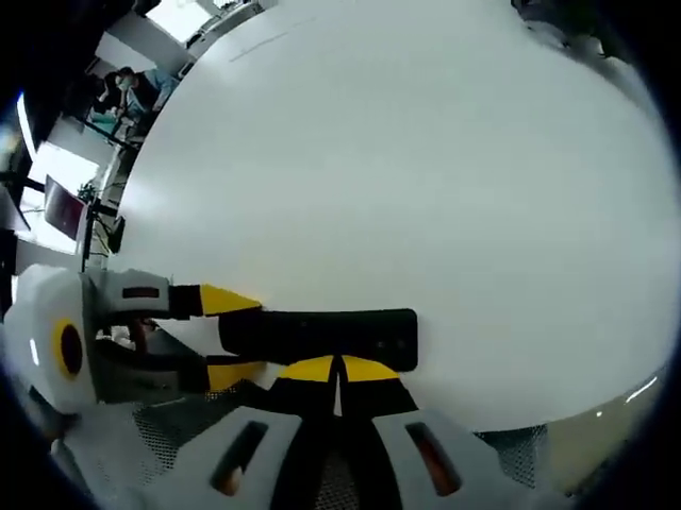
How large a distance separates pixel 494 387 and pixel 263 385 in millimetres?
171

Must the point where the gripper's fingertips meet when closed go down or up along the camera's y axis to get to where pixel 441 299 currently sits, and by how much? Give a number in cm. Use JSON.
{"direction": "up", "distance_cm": 3.0}

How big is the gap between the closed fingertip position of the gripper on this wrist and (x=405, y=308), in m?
0.04

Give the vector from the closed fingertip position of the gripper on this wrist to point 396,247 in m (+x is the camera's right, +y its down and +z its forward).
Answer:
(0.025, -0.061, 0.010)

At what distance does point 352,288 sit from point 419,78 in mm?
200

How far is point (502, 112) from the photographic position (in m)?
0.12

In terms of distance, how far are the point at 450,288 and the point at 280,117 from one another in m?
0.23

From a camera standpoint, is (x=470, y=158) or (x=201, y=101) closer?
(x=470, y=158)

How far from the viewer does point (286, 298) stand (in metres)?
0.16

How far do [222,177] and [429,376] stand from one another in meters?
0.27

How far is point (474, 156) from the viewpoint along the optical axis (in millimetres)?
127

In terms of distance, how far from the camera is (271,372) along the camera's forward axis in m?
0.15

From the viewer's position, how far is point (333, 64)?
0.20 metres

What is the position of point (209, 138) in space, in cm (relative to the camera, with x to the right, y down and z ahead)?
(-19.0, -17.2, 25.6)

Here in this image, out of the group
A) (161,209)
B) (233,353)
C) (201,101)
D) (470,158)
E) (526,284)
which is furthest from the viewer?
(201,101)

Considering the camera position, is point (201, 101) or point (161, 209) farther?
point (201, 101)

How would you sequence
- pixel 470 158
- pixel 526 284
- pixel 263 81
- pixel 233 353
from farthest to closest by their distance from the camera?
pixel 263 81, pixel 233 353, pixel 470 158, pixel 526 284

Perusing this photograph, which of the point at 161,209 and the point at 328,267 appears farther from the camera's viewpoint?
the point at 161,209

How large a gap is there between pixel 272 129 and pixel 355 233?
0.501 ft

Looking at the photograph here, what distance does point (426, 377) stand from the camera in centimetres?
11.6

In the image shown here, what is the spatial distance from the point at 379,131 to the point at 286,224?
105 mm

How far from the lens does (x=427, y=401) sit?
112mm

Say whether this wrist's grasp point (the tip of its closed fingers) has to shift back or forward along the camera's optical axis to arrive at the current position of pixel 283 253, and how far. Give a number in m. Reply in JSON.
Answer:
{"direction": "forward", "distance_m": 0.040}

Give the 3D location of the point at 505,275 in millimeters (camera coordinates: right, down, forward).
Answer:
(101, 12, 109)

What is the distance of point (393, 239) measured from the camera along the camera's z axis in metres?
0.14

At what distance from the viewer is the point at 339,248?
15.2 cm

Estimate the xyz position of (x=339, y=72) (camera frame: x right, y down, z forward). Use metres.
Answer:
(0.001, -0.202, 0.187)
